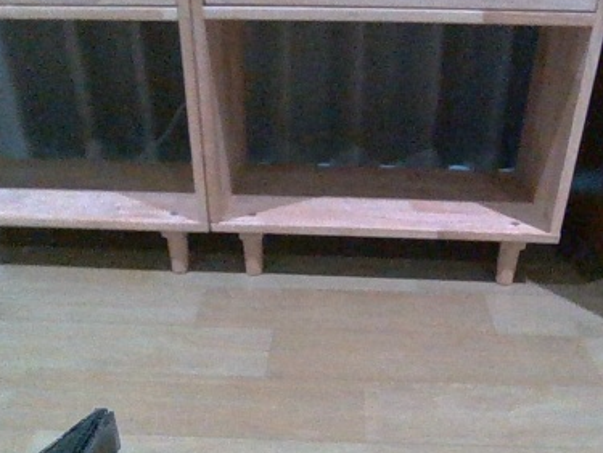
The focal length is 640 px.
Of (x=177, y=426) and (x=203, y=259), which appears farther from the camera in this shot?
(x=203, y=259)

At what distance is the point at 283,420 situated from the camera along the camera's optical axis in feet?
2.805

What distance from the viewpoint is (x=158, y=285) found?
115.4cm

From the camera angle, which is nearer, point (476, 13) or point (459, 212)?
point (476, 13)

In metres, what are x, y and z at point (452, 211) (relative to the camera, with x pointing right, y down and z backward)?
(0.278, -0.027, -1.175)

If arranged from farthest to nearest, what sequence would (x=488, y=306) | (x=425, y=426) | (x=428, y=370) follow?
(x=488, y=306) → (x=428, y=370) → (x=425, y=426)

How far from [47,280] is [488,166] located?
923 mm

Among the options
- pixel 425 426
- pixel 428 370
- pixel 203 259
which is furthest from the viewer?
pixel 203 259

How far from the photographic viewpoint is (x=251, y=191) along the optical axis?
1251 millimetres

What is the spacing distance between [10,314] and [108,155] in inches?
18.30

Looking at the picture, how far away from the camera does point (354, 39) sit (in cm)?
129.3

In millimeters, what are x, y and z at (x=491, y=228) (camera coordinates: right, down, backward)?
(329, 5, -1105)

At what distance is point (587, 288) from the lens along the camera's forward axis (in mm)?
1139

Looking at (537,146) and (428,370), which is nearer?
(428,370)

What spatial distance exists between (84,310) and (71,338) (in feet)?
0.238

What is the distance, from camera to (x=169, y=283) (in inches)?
45.69

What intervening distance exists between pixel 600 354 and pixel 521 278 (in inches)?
9.23

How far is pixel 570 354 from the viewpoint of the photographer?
3.188ft

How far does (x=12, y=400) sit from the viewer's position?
89.5 cm

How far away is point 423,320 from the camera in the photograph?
105.9cm

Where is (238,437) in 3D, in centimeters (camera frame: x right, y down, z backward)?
(-8.3, 28.0, -82.6)

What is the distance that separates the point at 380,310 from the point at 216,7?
0.537 metres

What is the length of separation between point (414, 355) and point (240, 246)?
0.440m
